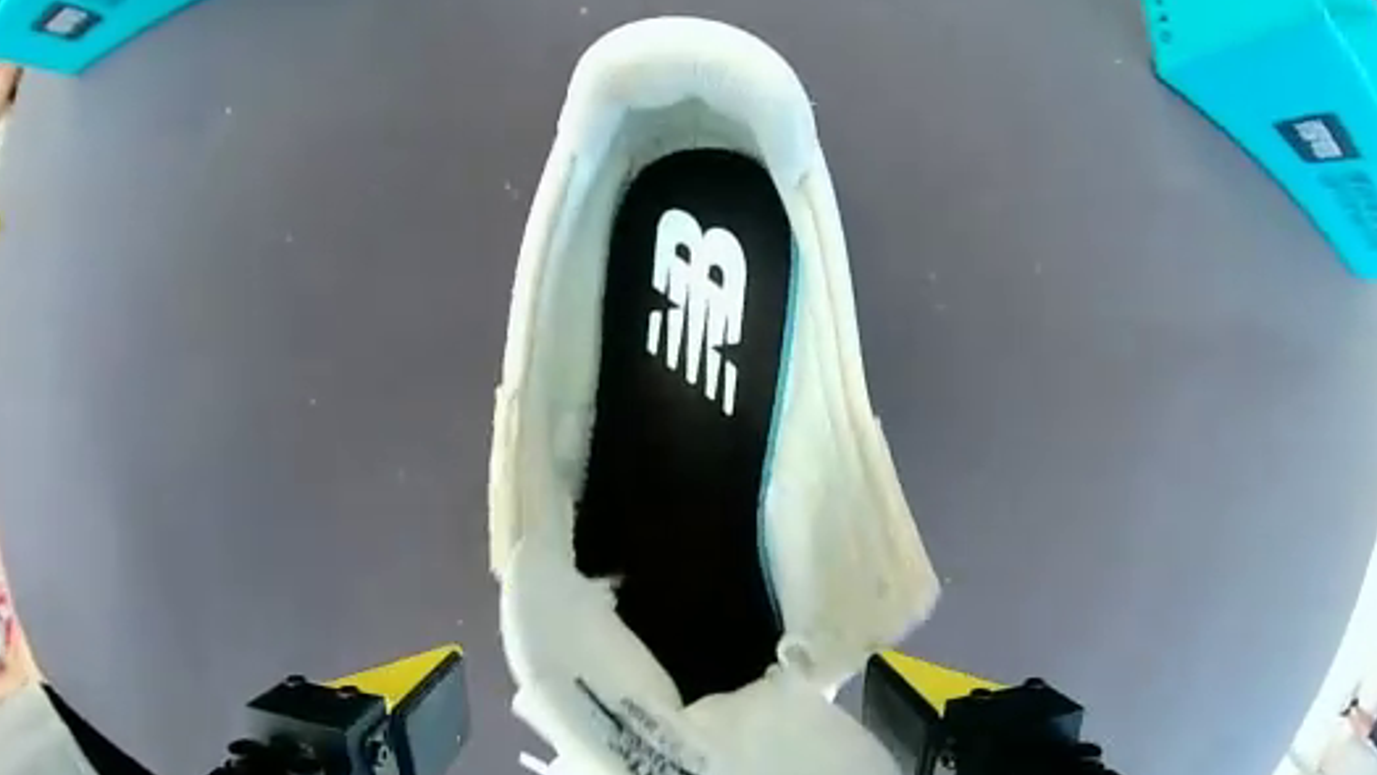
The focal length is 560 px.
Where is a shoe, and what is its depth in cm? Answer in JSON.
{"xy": [710, 553], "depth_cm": 17.0}
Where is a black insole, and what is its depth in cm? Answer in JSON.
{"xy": [702, 243], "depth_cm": 15.3}
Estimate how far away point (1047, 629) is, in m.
0.228
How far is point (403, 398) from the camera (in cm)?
20.9
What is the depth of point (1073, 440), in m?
0.205
